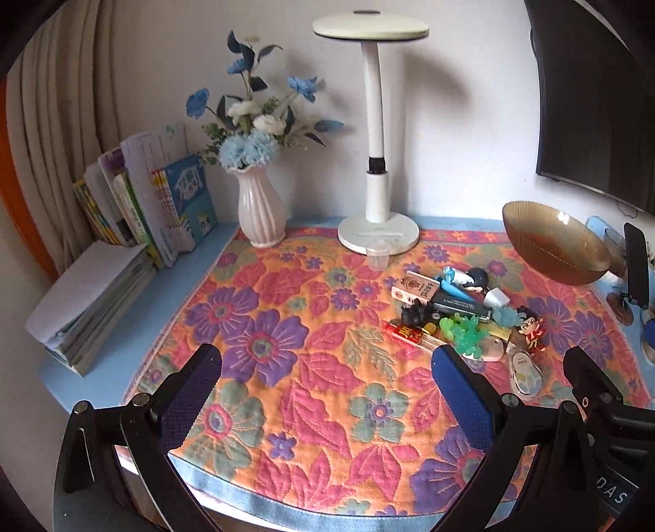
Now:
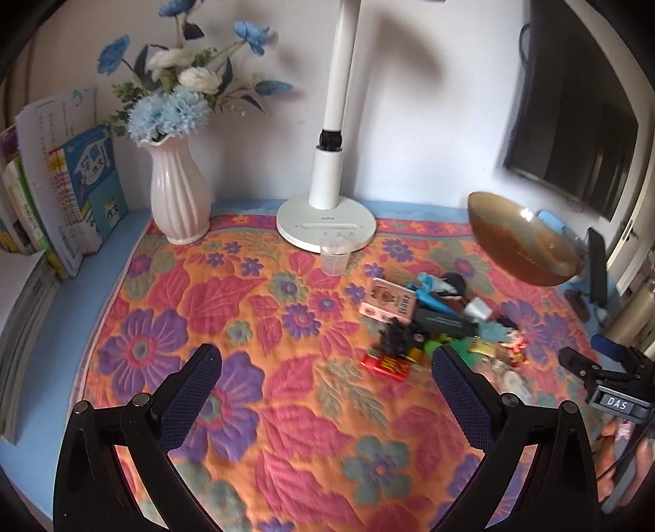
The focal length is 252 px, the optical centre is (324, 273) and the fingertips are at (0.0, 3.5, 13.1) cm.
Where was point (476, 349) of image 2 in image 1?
[489, 331]
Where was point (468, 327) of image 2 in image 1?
[482, 310]
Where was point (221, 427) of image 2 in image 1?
[267, 361]
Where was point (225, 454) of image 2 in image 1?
[264, 380]
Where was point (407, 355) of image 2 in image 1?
[422, 327]
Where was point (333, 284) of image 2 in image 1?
[375, 276]
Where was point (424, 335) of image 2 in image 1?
[441, 314]
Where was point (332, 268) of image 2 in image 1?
[375, 264]
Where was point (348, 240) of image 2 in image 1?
[391, 244]
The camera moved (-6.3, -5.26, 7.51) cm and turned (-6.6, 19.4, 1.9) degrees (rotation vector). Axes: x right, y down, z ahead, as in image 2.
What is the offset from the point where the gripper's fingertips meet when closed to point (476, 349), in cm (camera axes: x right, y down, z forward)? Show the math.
Match in image 1: (489, 331)
Lens distortion: large, but it has little effect on this depth
Corrected for the turn = (489, 331) rotated by (6.6, -19.4, -1.9) degrees = (385, 292)
Parallax in x = 385 - 476 = -91 px
Pixels from centre = 385 - 324 = 61 px
Depth = (focal length · move right - pixels from centre · move ahead) / parallax = (252 · (-6.3) - 61 · 7.51) / (-91) = (-1587.6 - 458.11) / (-91) = -2045.71 / (-91) = 22.5 cm
Right of the camera ≈ 16.3 cm
Down from the camera ≈ 8.2 cm
From the fingertips = (right, down, depth) - fingertips = (16.3, 8.2, 22.5) - (0.0, 3.5, 13.1) = (16.3, 4.7, 9.4) cm
Between the fingers? no
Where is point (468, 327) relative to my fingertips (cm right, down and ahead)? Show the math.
Match in image 1: (482, 310)
Lens distortion: large, but it has little effect on this depth
Corrected for the turn = (482, 310) rotated by (6.6, -19.4, -1.9) degrees = (380, 274)
Parallax in x = 380 - 468 = -88 px
Pixels from centre = 380 - 324 = 56 px
Depth = (focal length · move right - pixels from centre · move ahead) / parallax = (252 · (-6.3) - 56 · 7.51) / (-88) = (-1587.6 - 420.56) / (-88) = -2008.16 / (-88) = 22.8 cm
Right of the camera ≈ 15.1 cm
Down from the camera ≈ 5.6 cm
From the fingertips = (right, down, depth) - fingertips = (15.1, 5.6, 22.8) - (0.0, 3.5, 13.1) = (15.1, 2.1, 9.7) cm
Between the fingers? no
